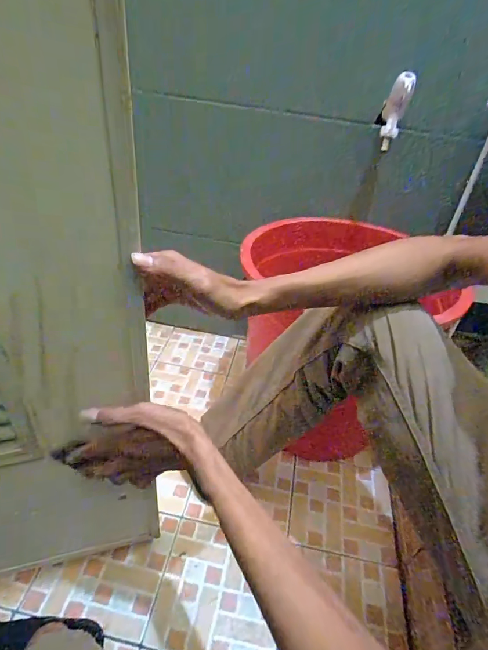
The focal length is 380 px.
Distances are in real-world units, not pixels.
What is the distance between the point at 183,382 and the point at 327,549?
533 mm

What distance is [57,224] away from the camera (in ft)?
1.090

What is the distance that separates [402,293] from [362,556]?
0.533 metres

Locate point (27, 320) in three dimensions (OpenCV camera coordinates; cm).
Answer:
(-19.7, -0.3, 34.7)

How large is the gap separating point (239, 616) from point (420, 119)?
0.955 meters

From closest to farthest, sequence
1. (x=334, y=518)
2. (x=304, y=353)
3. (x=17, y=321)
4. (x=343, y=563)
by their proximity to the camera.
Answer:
(x=17, y=321), (x=304, y=353), (x=343, y=563), (x=334, y=518)

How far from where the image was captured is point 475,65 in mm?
699

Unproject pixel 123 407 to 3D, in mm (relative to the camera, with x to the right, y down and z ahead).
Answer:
(-128, 88, 403)

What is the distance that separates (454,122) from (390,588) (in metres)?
0.878

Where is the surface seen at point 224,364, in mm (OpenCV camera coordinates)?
(-58, 117, 1123)

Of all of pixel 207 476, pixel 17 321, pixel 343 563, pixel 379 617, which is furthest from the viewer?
pixel 343 563

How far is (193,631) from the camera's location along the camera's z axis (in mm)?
588

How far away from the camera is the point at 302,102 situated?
71.1 centimetres

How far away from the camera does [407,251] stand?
1.445 ft

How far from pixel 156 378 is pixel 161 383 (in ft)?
0.071

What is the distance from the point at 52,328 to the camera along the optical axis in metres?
0.359

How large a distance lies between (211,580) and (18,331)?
21.93 inches

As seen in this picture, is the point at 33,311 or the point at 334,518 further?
the point at 334,518

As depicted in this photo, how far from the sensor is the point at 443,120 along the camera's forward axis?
77.6 cm

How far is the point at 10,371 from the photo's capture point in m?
0.364

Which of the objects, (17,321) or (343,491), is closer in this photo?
(17,321)

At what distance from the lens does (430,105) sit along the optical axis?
0.748m

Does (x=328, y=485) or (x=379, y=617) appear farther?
(x=328, y=485)
